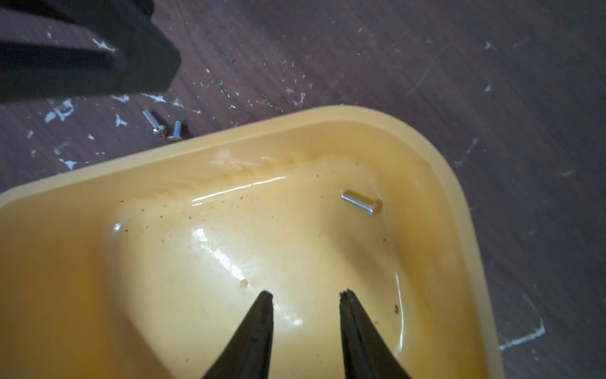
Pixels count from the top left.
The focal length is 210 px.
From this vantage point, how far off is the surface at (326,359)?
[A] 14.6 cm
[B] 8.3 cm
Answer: A
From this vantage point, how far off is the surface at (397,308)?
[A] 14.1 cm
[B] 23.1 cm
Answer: A
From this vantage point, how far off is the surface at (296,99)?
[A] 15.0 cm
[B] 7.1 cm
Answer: A
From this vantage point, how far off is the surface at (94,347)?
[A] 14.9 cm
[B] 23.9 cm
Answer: A
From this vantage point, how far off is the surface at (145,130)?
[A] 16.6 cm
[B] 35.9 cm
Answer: A
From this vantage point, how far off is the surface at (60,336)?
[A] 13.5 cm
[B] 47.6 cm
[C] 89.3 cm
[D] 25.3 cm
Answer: A
